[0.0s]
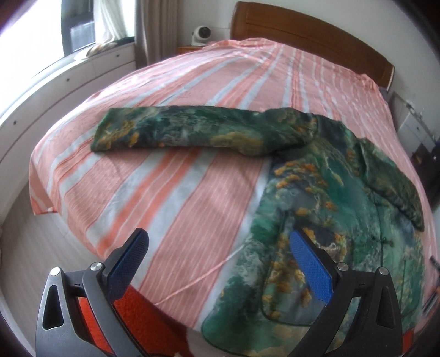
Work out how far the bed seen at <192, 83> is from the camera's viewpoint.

47.8 centimetres

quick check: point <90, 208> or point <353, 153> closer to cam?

point <90, 208>

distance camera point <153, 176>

25.4 centimetres

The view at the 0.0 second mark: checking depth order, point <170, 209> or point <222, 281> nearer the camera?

point <222, 281>

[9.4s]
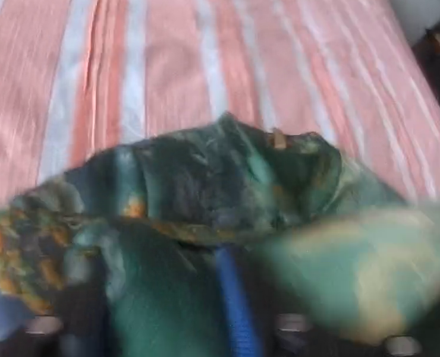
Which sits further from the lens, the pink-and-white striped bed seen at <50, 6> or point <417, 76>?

point <417, 76>

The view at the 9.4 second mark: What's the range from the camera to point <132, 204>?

28.3 centimetres

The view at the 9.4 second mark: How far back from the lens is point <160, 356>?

8.4 centimetres

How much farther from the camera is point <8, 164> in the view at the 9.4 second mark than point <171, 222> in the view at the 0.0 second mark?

6.9 centimetres

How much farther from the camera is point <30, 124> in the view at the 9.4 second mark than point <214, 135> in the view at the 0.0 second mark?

4.7 centimetres

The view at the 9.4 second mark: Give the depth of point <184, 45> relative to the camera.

46.3 centimetres

